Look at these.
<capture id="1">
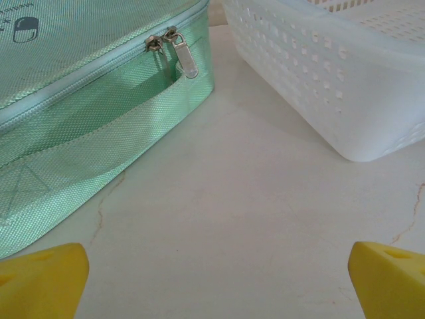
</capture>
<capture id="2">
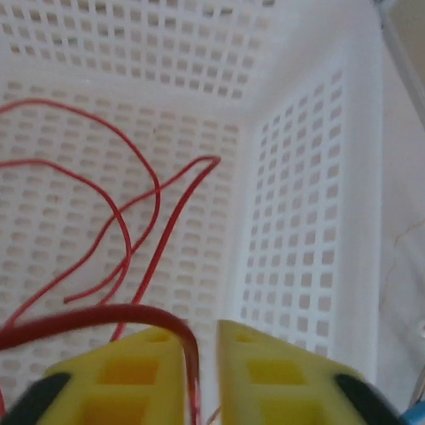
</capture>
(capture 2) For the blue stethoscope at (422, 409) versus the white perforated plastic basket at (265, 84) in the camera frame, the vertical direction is down.
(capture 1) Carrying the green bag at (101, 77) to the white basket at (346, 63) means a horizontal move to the right in the frame.
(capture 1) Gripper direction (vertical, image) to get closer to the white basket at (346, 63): up.
